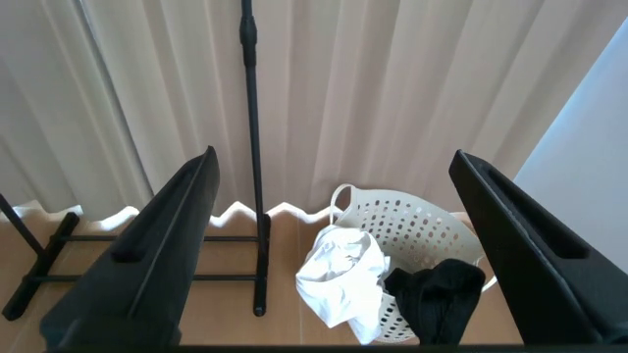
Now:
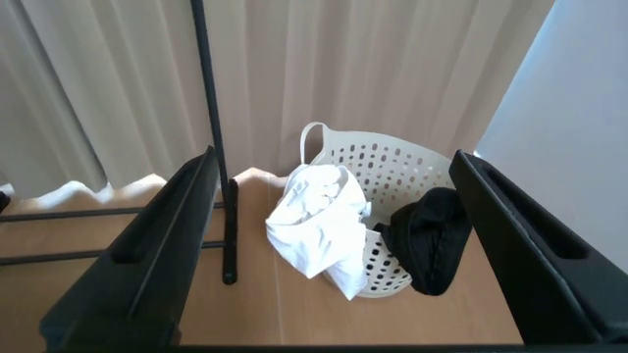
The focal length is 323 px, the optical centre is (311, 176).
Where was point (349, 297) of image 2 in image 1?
[364, 343]
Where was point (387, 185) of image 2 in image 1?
[407, 236]
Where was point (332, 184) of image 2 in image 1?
[355, 244]
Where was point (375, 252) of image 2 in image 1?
[389, 310]
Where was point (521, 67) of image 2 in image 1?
[545, 133]
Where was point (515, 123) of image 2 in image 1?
[536, 184]
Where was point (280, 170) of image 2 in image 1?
[309, 207]
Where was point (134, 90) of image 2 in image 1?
[189, 140]
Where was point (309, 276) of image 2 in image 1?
[330, 326]
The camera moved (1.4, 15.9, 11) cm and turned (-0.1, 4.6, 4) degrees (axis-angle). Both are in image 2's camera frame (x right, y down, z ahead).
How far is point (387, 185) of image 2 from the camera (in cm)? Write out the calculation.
Same point in image 1: (407, 236)
Lens distortion: small
Without the rotation = (407, 236) rotated by (0.1, -4.6, -4) degrees = (383, 228)
Shift in y = 228 - 185 = 43 px
Pixels from centre = 228 - 176 = 52 px
Depth = (focal length * move down - pixels from centre * move ahead) / shift = (323 * 15.9 - 52 * 11) / 43 = (5135.7 - 572) / 43 = 4563.7 / 43 = 106.1 cm
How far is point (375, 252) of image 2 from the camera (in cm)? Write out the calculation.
Same point in image 1: (389, 310)
Lens distortion: small
Without the rotation = (389, 310) rotated by (0.1, -4.6, -4) degrees = (371, 302)
Shift in y = 302 - 252 = 50 px
Pixels from centre = 302 - 176 = 126 px
Depth = (focal length * move down - pixels from centre * move ahead) / shift = (323 * 15.9 - 126 * 11) / 50 = (5135.7 - 1386) / 50 = 3749.7 / 50 = 75.0 cm
